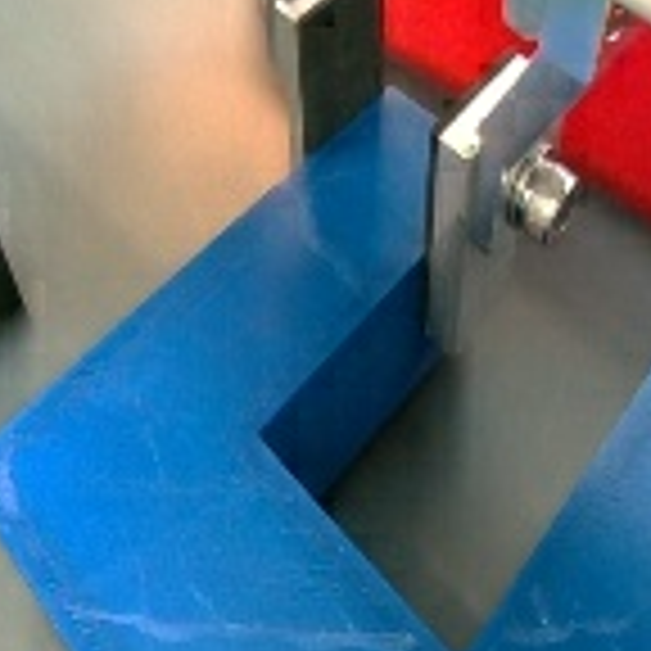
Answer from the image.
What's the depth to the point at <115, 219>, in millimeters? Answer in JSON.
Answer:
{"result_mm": 191}
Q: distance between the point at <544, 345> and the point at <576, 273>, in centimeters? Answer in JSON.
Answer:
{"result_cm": 2}
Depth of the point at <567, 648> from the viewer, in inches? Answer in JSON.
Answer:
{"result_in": 4}
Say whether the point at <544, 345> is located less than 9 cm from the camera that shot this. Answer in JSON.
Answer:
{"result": false}
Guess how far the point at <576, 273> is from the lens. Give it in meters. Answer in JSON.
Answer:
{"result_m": 0.18}
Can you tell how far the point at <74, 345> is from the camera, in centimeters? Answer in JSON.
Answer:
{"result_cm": 17}
